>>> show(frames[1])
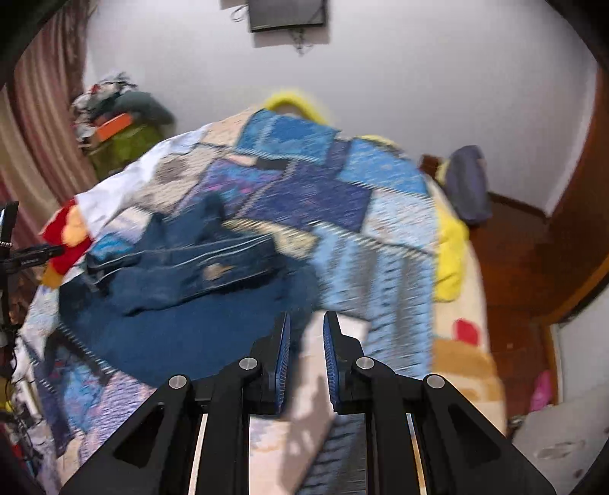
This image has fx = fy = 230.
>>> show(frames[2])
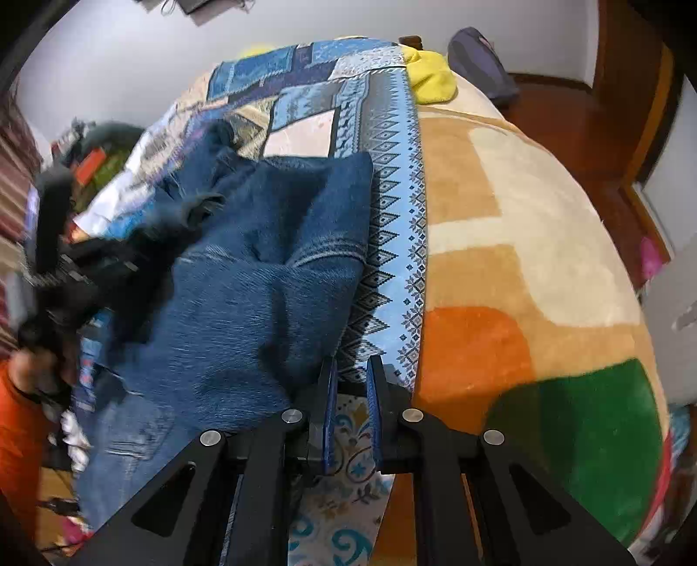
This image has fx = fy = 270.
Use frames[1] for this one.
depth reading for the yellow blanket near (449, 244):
34.7 cm
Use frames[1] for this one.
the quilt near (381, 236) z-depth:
35.5 cm
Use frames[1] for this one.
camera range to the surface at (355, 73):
97.1 cm
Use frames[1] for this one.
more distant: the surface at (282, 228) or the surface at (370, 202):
the surface at (370, 202)
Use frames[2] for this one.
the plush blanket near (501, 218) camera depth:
14.5 cm
